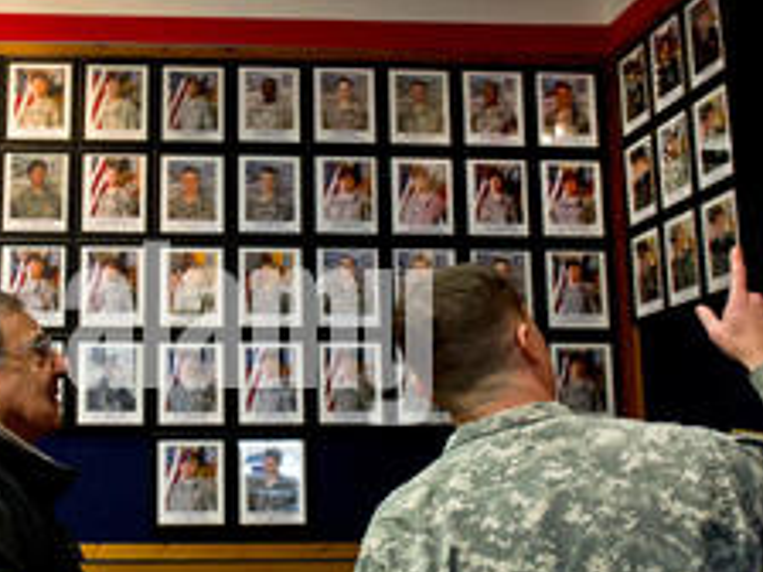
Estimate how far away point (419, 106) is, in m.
3.64
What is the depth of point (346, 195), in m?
3.58
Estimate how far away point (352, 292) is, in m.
3.53
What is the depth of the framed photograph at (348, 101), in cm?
362.3
